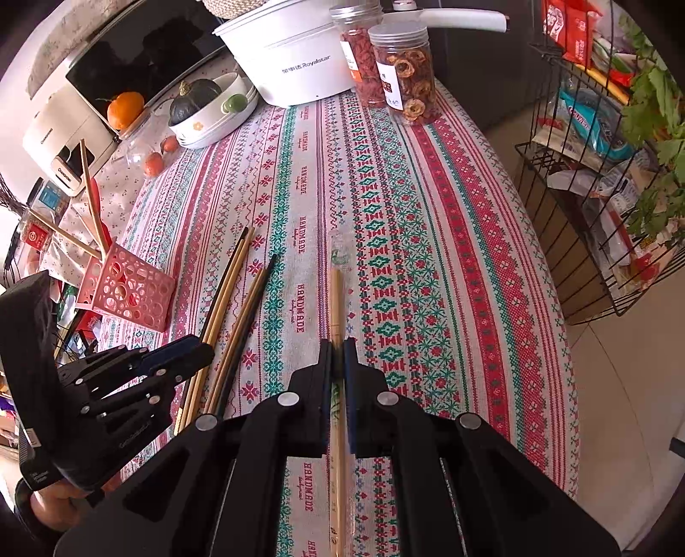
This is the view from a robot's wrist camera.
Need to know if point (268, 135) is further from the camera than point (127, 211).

no

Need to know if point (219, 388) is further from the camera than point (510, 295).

yes

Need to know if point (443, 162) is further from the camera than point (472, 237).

yes

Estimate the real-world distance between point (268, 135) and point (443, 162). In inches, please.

~9.6 inches

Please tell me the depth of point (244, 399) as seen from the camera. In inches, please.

~7.7 inches

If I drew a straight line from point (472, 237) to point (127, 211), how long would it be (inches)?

~31.1 inches

